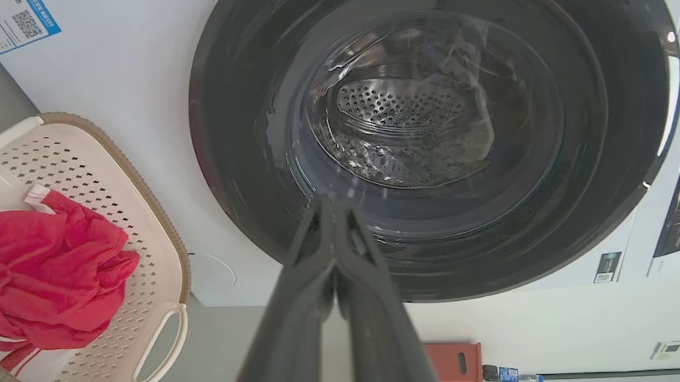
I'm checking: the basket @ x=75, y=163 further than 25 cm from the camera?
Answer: Yes
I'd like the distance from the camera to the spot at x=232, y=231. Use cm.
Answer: About 56.1 cm
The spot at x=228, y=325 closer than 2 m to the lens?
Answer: Yes
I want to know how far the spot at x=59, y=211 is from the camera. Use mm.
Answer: About 445 mm
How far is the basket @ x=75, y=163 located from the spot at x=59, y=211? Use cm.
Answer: About 6.7 cm
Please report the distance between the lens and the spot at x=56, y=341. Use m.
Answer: About 0.402 m
